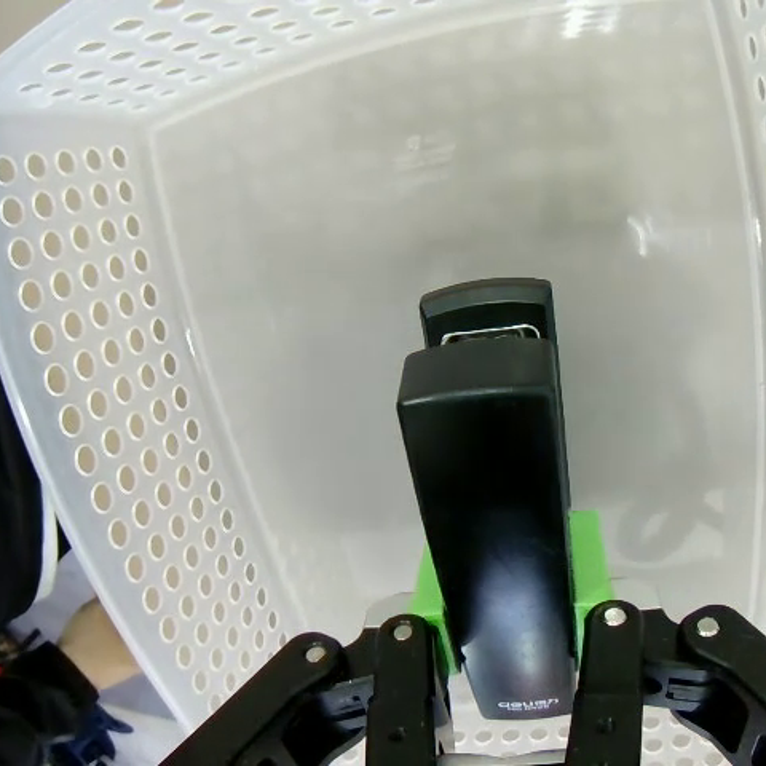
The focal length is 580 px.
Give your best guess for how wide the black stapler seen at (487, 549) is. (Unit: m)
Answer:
0.027 m
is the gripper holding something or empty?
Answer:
holding something
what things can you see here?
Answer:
a black stapler, a white plastic basket, and a gripper with green fingertips
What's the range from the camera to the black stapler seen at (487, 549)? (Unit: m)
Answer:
0.106 m
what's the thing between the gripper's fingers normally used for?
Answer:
fastening sheets of paper together
